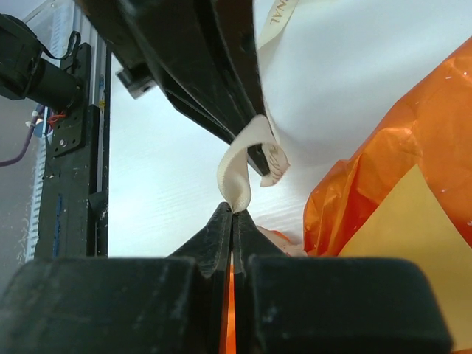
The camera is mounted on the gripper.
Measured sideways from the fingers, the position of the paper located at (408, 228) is 75 mm to the right.
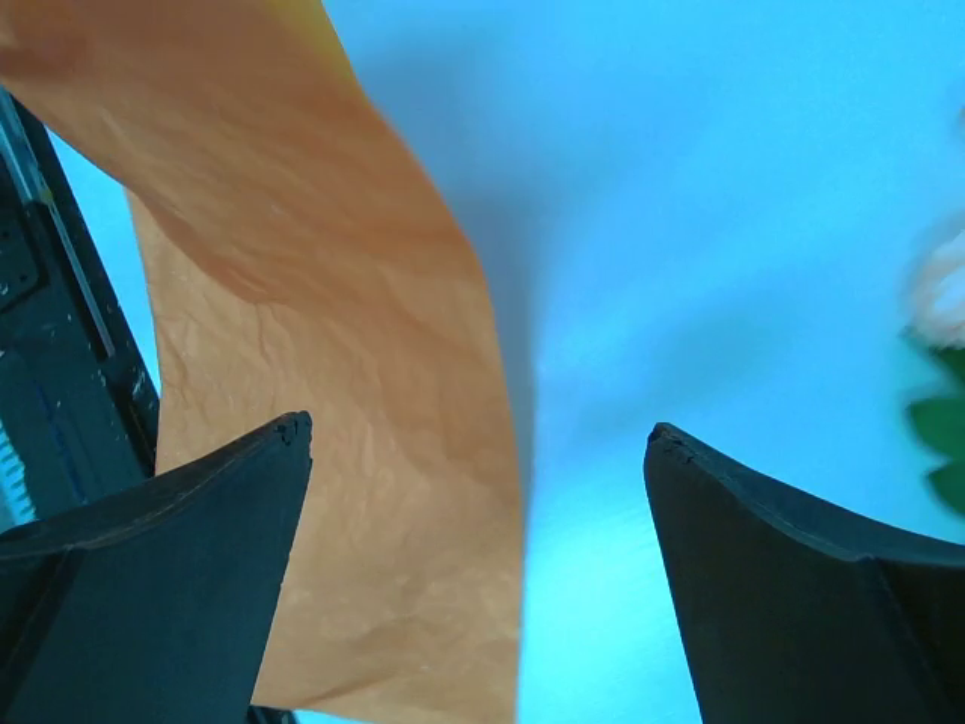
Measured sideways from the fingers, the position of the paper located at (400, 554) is 52 mm to the left.
